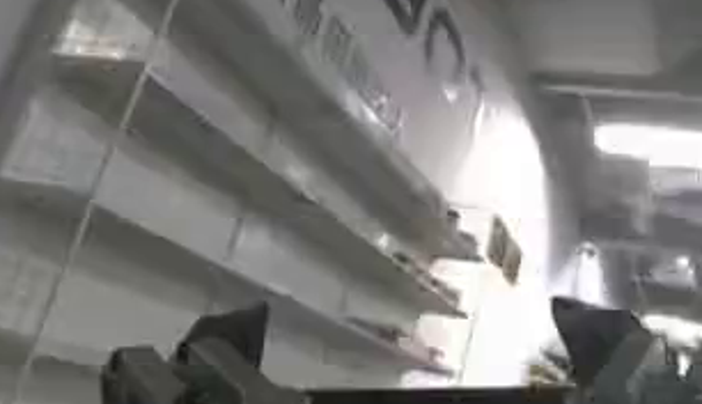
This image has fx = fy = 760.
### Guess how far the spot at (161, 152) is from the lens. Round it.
About 228 centimeters.

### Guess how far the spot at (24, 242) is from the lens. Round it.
About 181 centimeters.

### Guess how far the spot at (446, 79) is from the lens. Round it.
About 439 centimeters.

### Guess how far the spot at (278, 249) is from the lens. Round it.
About 296 centimeters.

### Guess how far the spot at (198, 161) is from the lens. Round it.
About 238 centimeters.

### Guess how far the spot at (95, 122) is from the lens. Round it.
About 197 centimeters.

